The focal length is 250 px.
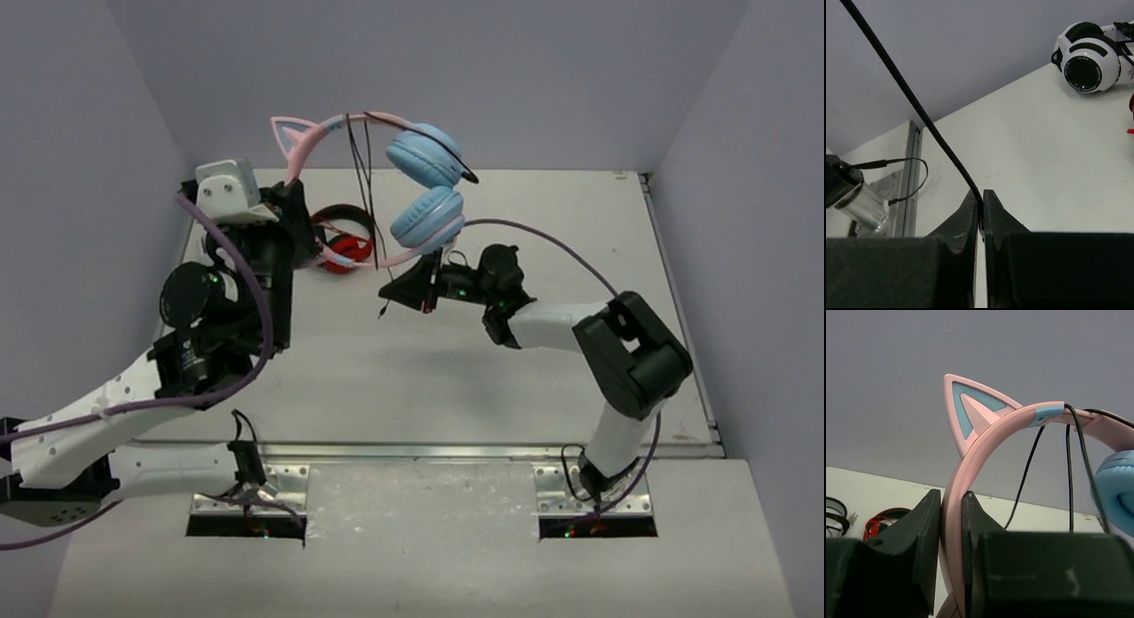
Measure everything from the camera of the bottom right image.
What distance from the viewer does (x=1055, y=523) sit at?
915 mm

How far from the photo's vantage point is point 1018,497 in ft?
2.938

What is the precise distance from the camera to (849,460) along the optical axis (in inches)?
30.30

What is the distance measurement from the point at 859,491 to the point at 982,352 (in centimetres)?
52.9

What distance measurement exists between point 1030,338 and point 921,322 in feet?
0.838

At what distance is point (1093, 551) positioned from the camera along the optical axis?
34 mm

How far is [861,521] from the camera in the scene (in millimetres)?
664

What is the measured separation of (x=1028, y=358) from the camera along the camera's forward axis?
0.630 m

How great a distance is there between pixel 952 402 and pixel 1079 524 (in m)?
0.927

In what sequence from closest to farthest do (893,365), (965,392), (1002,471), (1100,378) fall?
(965,392) < (893,365) < (1100,378) < (1002,471)

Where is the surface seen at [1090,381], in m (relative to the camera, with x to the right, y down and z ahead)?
(0.289, -0.217, 0.681)

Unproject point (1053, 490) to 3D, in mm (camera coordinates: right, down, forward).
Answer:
(261, 96, 922)

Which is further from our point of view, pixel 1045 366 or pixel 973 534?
pixel 1045 366

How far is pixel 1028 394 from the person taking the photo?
0.691m

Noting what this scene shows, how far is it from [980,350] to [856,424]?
40.1cm

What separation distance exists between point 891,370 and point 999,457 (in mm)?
404

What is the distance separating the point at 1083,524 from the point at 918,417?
71.5cm

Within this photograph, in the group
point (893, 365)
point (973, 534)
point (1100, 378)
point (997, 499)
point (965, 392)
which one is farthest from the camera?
point (997, 499)

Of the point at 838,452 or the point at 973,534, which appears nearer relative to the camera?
the point at 973,534

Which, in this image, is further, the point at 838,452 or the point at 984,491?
the point at 984,491

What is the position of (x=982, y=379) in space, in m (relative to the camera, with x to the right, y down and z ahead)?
(0.005, -0.219, 0.654)

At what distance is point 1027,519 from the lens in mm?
885

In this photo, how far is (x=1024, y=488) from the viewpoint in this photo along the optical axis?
0.904 metres
